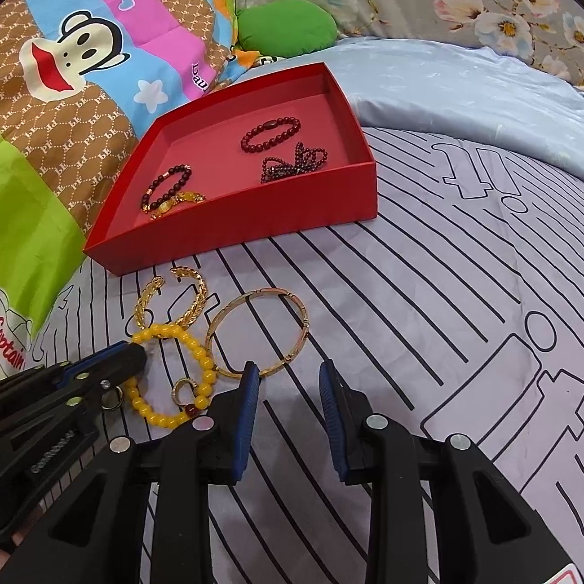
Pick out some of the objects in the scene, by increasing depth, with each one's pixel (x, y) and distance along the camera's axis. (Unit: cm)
- gold bracelet: [191, 316]; 17.2 cm
- dark beaded bracelet bundle: [307, 160]; 21.9 cm
- gold bracelet: [193, 197]; 23.9 cm
- dark beaded bracelet bundle: [295, 123]; 25.4 cm
- dark beaded bracelet bundle: [146, 206]; 26.0 cm
- red box: [205, 134]; 31.2 cm

